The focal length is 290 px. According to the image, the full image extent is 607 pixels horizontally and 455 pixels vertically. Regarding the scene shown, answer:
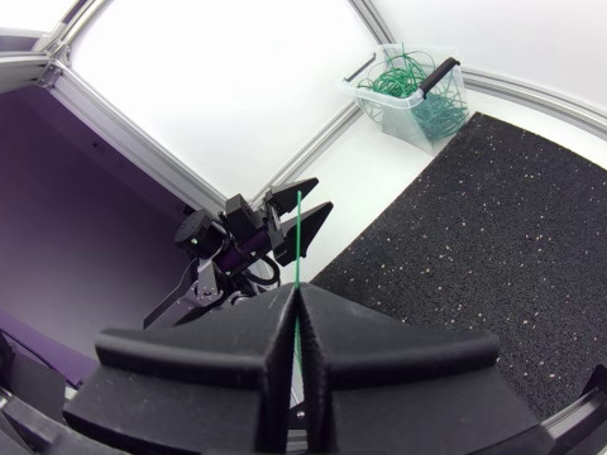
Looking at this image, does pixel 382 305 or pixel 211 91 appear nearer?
pixel 382 305

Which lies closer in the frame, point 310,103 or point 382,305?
point 382,305

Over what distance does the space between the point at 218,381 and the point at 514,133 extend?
0.619 metres

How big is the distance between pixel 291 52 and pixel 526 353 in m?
0.835

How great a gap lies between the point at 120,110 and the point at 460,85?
2.636 feet

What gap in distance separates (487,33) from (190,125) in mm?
771

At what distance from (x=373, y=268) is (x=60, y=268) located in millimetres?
1558

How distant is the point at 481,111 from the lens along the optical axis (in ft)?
1.729

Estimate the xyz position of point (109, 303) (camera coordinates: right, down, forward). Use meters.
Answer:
(-1.069, 0.439, 1.290)

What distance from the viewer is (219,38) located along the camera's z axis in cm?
59.5

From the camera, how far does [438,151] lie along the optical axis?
1.795 feet

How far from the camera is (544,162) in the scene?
14.41 inches

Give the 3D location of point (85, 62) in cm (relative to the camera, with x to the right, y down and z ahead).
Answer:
(-55.0, -40.6, 47.4)

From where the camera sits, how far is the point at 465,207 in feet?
1.454

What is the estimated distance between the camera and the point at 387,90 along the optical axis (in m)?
0.564

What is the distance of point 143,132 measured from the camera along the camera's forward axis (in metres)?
0.628

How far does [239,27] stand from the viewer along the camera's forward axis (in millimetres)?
596

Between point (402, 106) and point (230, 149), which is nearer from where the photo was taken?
point (402, 106)

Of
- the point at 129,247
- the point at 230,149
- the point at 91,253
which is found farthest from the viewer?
the point at 129,247

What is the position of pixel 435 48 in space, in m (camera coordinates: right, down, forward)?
(0.275, -0.365, 0.463)

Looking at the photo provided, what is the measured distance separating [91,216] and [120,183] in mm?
732

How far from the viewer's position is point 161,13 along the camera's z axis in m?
0.498

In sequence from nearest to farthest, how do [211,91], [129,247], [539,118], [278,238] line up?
[278,238] < [539,118] < [211,91] < [129,247]
